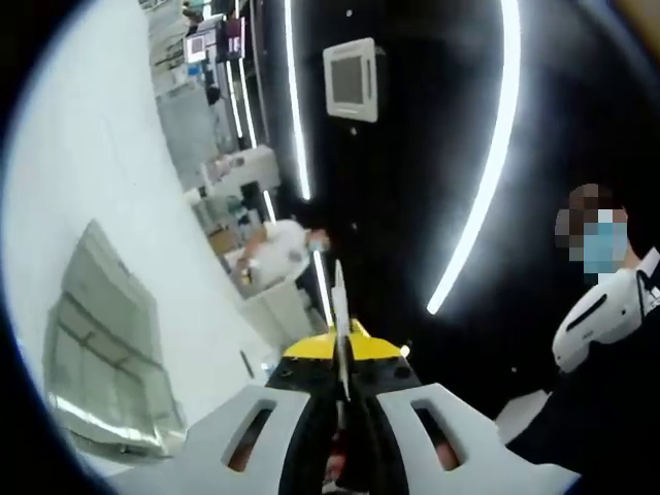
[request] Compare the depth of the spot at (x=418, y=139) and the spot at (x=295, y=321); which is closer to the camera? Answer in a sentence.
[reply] That's the spot at (x=295, y=321).
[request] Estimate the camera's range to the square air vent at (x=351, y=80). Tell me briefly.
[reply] Around 2.13 m.
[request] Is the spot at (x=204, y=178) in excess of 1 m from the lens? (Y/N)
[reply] Y
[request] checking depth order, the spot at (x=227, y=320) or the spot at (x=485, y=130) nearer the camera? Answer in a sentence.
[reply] Pretty sure it's the spot at (x=227, y=320).
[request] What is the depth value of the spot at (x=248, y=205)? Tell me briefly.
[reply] Around 3.87 m.
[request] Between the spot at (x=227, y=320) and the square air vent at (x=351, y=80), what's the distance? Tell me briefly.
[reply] 2.69 m
